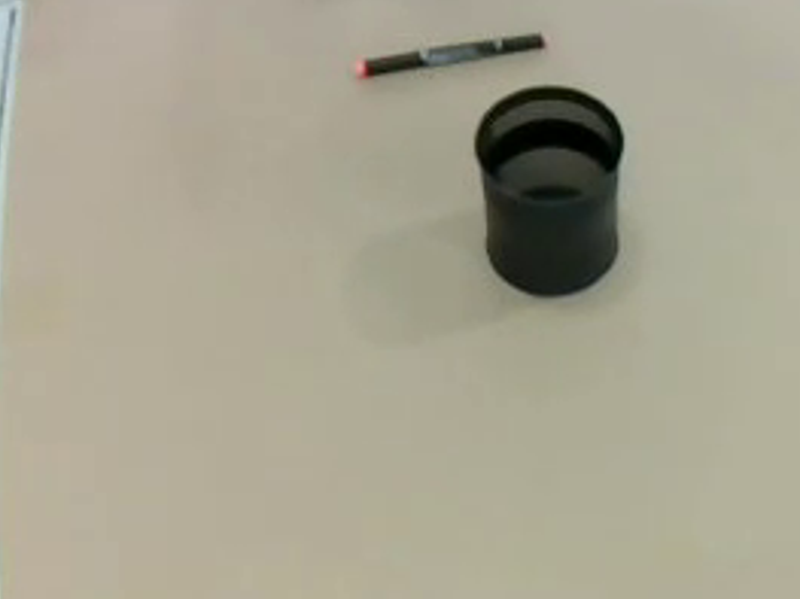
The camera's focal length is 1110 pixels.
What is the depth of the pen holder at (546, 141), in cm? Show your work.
Physical span ≈ 12.4 cm
Opposite edges: (549, 86), (549, 296)
Apparent span = 296 - 86 = 210 px
Distance = focal length · physical span / apparent span = 1110 · 12.4 / 210 = 65.5 cm
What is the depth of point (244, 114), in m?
0.736
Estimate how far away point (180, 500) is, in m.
0.608
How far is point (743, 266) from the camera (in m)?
0.674
